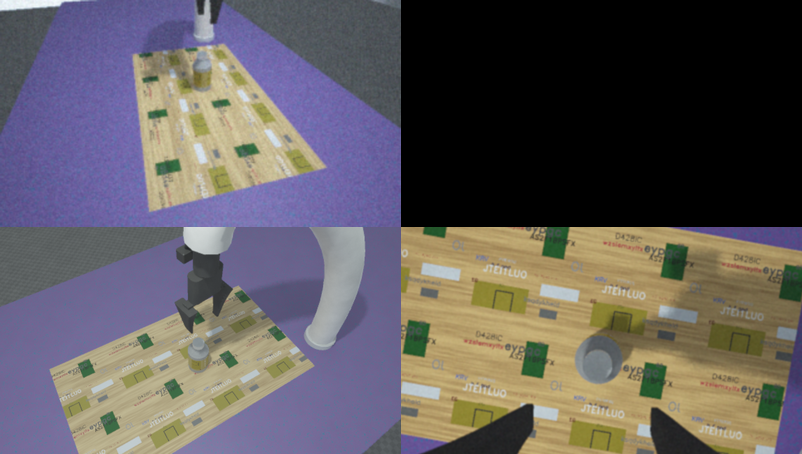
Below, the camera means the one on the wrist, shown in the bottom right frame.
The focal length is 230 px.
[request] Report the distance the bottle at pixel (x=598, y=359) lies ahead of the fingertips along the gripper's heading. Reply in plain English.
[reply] 9.2 cm more.
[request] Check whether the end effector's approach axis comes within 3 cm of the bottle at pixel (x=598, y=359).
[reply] yes
